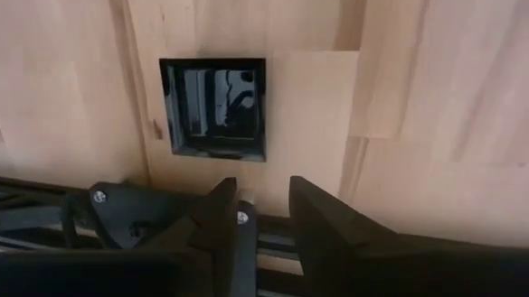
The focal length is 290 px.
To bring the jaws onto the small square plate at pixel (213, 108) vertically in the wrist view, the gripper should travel 0.5 inches up.
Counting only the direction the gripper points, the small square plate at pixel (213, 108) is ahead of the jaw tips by 2.8 inches.
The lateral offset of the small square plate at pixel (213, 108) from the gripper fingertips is 1.0 inches left.
